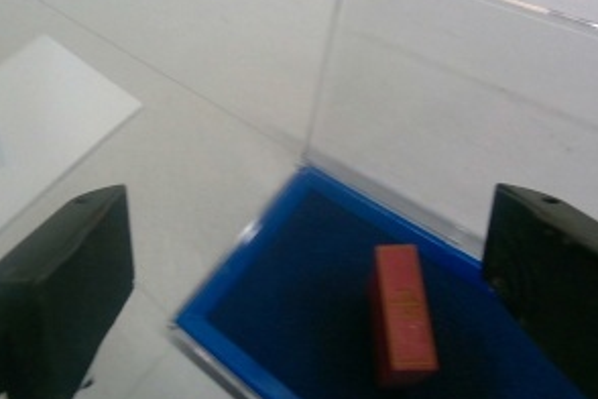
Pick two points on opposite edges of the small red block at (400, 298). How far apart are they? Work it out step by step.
Physical span ≈ 3.9 cm
Opposite edges: (396, 245), (408, 383)
Span in pixels = sqrt((408 - 396)^2 + (383 - 245)^2) = 139 px
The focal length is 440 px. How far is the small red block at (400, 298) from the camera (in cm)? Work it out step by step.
Distance from the camera = focal length * physical span / span in pixels = 440 * 3.9 / 139 = 12.3 cm
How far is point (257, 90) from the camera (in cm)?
23.5
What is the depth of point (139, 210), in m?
0.206
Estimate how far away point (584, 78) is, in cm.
21.0
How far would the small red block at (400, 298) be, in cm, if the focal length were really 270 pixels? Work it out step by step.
Distance from the camera = focal length * physical span / span in pixels = 270 * 3.9 / 139 = 7.6 cm
